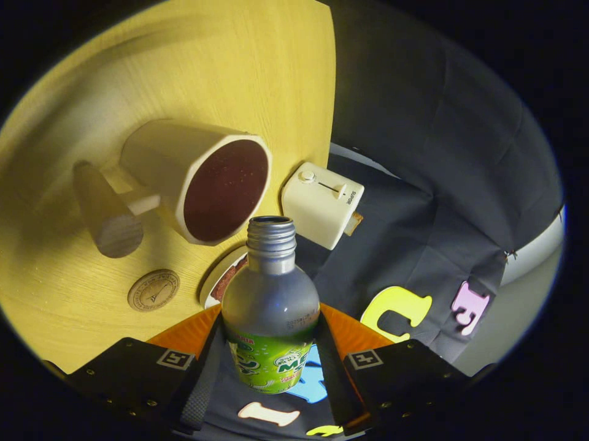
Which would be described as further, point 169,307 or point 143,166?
point 169,307

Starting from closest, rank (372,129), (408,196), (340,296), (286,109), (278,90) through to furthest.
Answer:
1. (278,90)
2. (286,109)
3. (340,296)
4. (372,129)
5. (408,196)

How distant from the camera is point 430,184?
0.827 meters

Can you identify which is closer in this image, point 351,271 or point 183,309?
point 183,309

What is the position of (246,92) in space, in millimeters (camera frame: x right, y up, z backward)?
(-55, 189, -200)

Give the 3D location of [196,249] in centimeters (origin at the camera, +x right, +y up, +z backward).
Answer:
(-15.0, -5.1, -28.1)

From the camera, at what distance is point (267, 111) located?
0.258 metres

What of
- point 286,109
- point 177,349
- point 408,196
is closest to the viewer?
point 177,349

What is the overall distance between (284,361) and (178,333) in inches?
2.74

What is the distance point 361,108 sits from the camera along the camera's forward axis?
2.328 ft

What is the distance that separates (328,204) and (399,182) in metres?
0.743

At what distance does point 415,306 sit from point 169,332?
0.899 metres

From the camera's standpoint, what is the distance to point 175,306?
29.3cm

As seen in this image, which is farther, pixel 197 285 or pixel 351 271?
pixel 351 271

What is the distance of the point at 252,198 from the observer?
15.5 centimetres

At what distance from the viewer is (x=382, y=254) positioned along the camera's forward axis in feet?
2.502

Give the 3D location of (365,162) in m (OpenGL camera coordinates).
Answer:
(0.384, 0.355, -0.992)

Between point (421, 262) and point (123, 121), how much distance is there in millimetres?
1007

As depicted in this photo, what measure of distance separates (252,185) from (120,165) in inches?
4.76

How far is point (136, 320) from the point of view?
20.4 centimetres

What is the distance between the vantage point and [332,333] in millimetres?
95

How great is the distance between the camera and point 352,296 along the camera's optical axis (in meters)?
0.684

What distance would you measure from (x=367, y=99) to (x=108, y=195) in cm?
90.9
